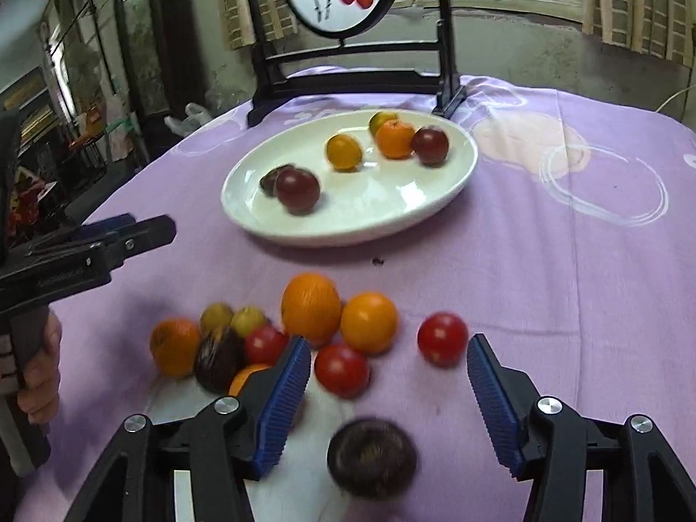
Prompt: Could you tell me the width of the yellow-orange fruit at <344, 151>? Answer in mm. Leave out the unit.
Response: 38

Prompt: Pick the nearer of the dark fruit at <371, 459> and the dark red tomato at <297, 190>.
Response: dark fruit

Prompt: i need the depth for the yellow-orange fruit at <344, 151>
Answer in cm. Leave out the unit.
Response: 32.3

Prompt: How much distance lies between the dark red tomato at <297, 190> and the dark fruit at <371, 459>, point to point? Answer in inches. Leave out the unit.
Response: 8.6

